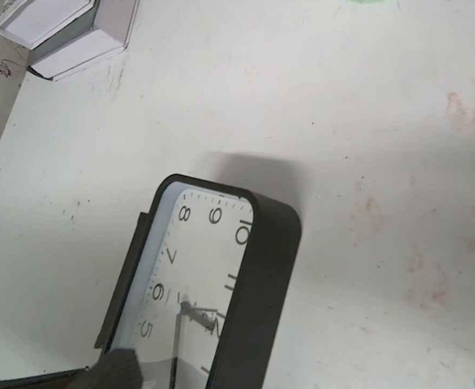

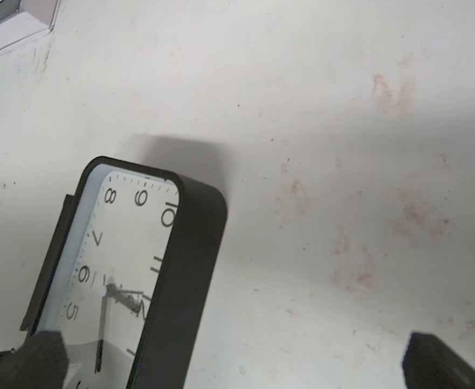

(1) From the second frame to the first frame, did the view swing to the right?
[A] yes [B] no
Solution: B
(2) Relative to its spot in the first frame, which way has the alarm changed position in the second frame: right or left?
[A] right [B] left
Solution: B
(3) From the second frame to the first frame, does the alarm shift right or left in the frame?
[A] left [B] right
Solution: B
